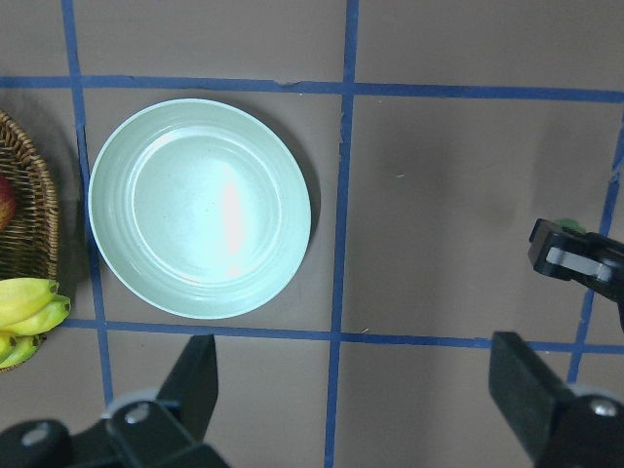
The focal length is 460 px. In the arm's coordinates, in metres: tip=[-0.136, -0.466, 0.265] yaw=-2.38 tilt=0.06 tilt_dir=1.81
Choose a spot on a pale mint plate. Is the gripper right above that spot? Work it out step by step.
Pale mint plate: at (200, 200)
Going straight down, the gripper lands at: (347, 201)
Offset right in the image ≈ -0.133 m
Offset up in the image ≈ 0.004 m
Image right, in the arm's axes = (cos(yaw), sin(yaw)) = (cos(-2.38), sin(-2.38)) = (-0.724, -0.690)
Image up, in the arm's axes = (-sin(yaw), cos(yaw)) = (0.690, -0.724)
Move = offset right × image right + offset up × image up = -0.133 × (-0.724, -0.690) + 0.004 × (0.690, -0.724) = (0.099, 0.089) m
New position = tip + move = (-0.136, -0.466) + (0.099, 0.089) = (-0.037, -0.377) m
Distance to move = √(0.099² + 0.089²) = 0.133 m
Lined up (within 0.02 m)? 0.133 ≥ 0.02, so no
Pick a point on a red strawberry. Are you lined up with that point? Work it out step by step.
Red strawberry: at (7, 195)
Going straight down, the gripper lands at: (347, 201)
Offset right in the image ≈ -0.292 m
Offset up in the image ≈ 0.015 m
Image right, in the arm's axes = (cos(yaw), sin(yaw)) = (cos(-2.38), sin(-2.38)) = (-0.724, -0.690)
Image up, in the arm's axes = (-sin(yaw), cos(yaw)) = (0.690, -0.724)
Move = offset right × image right + offset up × image up = -0.292 × (-0.724, -0.690) + 0.015 × (0.690, -0.724) = (0.222, 0.191) m
New position = tip + move = (-0.136, -0.466) + (0.222, 0.191) = (0.086, -0.275) m
Distance to move = √(0.222² + 0.191²) = 0.293 m
Lined up (within 0.02 m)? 0.293 ≥ 0.02, so no
